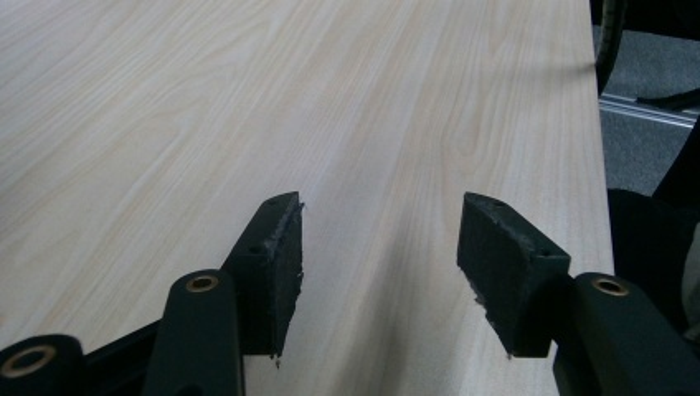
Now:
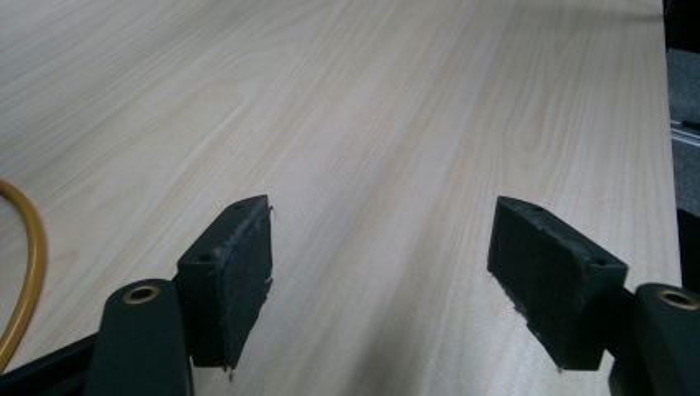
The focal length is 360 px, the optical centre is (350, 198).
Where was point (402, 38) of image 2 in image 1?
[339, 52]
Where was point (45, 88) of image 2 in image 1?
out of view
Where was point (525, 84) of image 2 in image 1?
[462, 89]
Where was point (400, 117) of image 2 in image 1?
[339, 135]
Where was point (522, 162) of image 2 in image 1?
[460, 168]
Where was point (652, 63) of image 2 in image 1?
[581, 57]
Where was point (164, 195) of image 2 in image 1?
[99, 241]
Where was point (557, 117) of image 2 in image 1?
[493, 120]
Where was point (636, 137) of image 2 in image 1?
[568, 132]
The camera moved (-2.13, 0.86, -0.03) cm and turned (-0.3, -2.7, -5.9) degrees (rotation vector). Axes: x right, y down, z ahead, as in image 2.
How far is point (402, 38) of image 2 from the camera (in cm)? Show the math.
In image 1: (339, 52)
Lens distortion: small
With the camera's turn undone = (339, 52) rotated by (0.3, 2.7, 5.9) degrees = (371, 50)
Shift in x = 371 - 402 = -31 px
Pixels from centre = 371 - 350 = 21 px
Depth = (focal length × move right - pixels from centre × move ahead) / shift = (360 × (-2.13) - 21 × (-0.03)) / (-31) = (-766.8 - (-0.63)) / (-31) = -766.17 / (-31) = 24.7 cm
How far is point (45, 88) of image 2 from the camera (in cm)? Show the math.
In image 1: out of view, so can't triangulate
Depth by eye ≈ 21.7 cm
